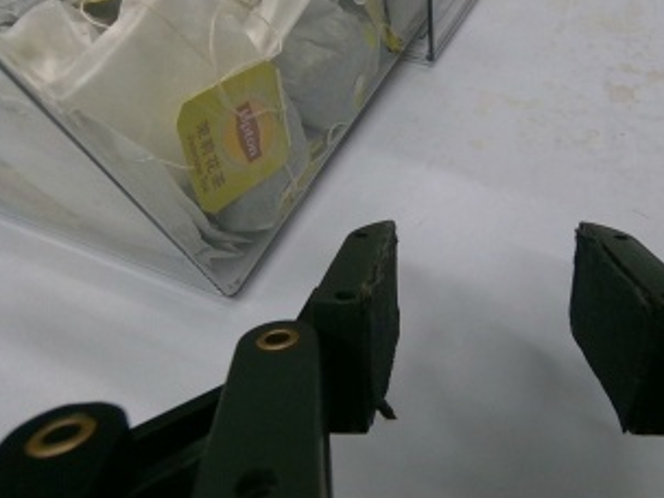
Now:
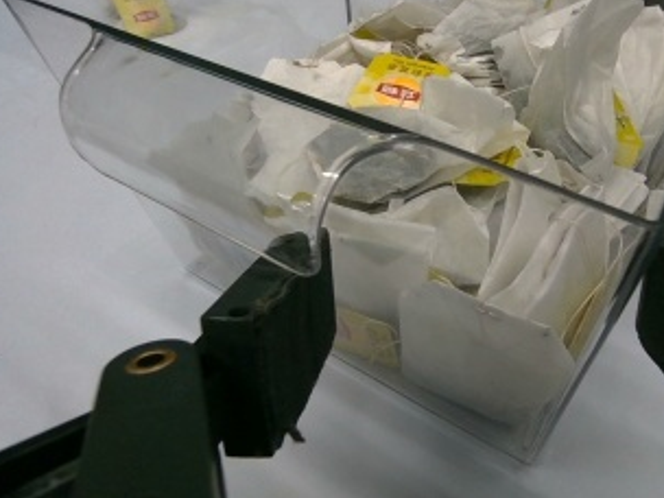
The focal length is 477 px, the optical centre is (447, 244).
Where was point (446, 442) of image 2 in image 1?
[155, 291]
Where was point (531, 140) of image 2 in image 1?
out of view
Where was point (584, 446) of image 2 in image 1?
[302, 272]
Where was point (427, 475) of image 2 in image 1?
[127, 324]
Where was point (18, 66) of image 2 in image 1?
out of view
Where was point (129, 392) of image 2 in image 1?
on the gripper
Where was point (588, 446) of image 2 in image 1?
[307, 271]
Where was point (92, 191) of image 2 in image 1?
out of view
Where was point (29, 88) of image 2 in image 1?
out of view
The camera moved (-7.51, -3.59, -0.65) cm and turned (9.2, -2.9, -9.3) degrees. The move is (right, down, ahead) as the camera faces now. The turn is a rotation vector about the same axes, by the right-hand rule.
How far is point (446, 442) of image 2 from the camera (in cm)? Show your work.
In image 1: (155, 291)
Lens distortion: small
Without the rotation = (155, 291) rotated by (-9.2, 2.9, 9.3) degrees = (172, 321)
Disparity in x = 172 − 446 = -274 px
Pixels from centre = 172 − 447 = -275 px
Depth = (focal length × move right − pixels from centre × move ahead) ÷ disparity = (477 × (-7.51) − (-275) × (-0.65)) ÷ (-274) = (-3582.27 − 178.75) ÷ (-274) = -3761.02 ÷ (-274) = 13.7 cm
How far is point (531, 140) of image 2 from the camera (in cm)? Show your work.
In image 1: out of view, so can't triangulate
Depth ≈ 13.8 cm
